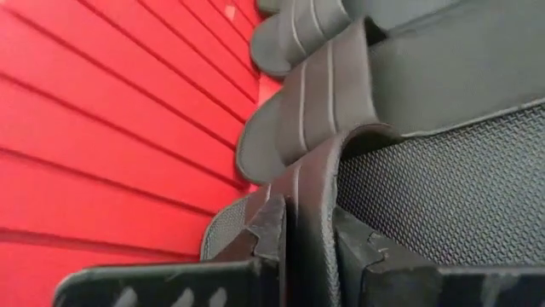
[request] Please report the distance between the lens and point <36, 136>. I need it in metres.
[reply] 0.130m.
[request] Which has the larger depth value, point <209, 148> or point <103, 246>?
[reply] Point <209, 148>.
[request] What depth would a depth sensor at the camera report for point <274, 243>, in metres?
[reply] 0.067m.
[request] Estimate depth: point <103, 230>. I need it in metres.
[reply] 0.148m.
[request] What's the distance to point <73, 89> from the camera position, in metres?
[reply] 0.148m.
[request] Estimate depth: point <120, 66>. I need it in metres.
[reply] 0.175m.
